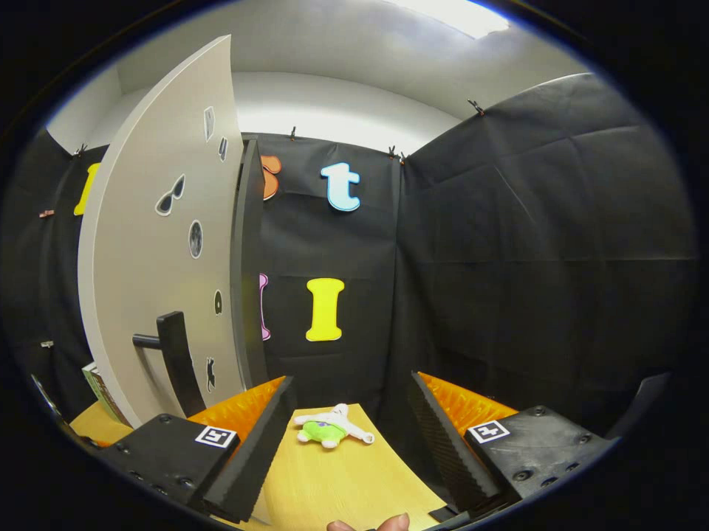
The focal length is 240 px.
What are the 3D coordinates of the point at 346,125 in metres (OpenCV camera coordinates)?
(-0.039, -0.856, 1.070)

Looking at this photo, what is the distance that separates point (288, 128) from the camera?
0.942 metres

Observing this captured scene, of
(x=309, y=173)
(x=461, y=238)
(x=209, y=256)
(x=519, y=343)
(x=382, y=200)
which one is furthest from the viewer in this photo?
(x=382, y=200)

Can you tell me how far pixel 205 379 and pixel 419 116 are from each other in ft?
6.002

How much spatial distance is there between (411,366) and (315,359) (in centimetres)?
42.4

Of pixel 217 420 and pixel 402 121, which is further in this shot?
pixel 402 121

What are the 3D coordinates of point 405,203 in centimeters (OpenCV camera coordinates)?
(24.4, -33.1, 107.6)

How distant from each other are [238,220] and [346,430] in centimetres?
68.0

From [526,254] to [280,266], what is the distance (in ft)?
2.774

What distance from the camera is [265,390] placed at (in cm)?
11.7

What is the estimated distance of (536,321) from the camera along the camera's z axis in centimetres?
47.9

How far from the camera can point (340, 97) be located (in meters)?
1.068

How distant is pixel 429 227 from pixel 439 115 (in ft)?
4.199

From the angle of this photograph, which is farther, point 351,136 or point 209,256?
point 351,136

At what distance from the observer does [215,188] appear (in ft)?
0.855

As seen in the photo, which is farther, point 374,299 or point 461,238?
point 374,299

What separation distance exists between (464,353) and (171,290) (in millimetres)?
817

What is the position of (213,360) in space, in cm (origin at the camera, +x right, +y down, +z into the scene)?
(-17.6, 13.4, 23.7)

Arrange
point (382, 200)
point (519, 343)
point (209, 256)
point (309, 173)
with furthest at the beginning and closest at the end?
point (382, 200), point (309, 173), point (519, 343), point (209, 256)

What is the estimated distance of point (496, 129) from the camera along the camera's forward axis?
22.34 inches

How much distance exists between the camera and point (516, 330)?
53.2 cm

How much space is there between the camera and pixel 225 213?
0.332 meters

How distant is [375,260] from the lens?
1071 mm
